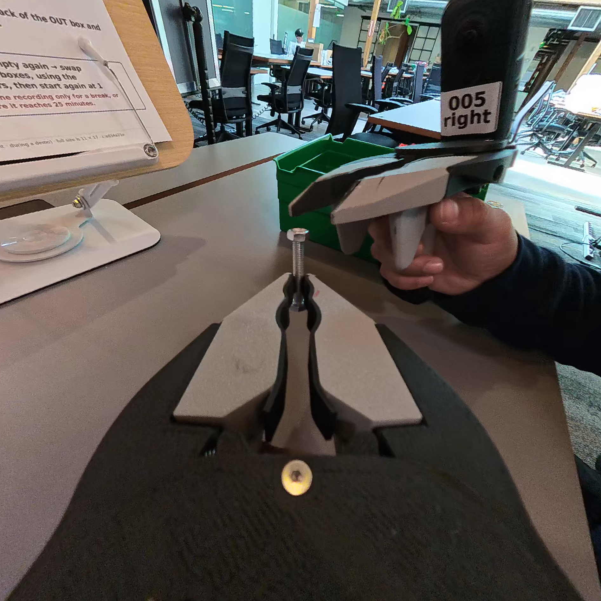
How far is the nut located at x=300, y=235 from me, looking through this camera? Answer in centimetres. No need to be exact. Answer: 12 centimetres
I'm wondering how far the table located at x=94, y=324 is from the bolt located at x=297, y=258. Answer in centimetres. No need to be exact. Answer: 22 centimetres
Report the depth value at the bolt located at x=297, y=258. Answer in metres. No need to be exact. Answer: 0.13 metres
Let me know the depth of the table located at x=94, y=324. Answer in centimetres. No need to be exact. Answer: 24 centimetres
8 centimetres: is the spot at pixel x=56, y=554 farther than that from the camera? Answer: No
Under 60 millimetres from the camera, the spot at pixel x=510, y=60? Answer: No
